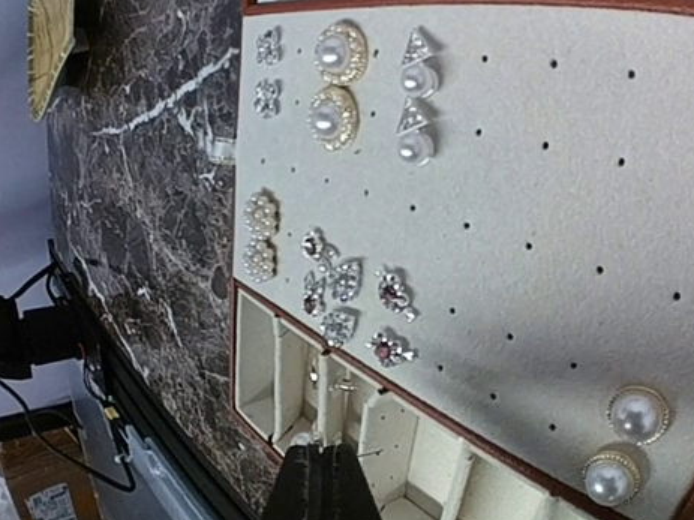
Centering the tool tip on the sparkly silvery stud near (267, 90) calls for a sideways translation of 15 mm left.
The lateral offset of the jewelry near (390, 349) from the gripper fingertips is 16 mm right.
Measured along the approach axis, the fingertips are short of the jewelry near (390, 349) by 28 mm.
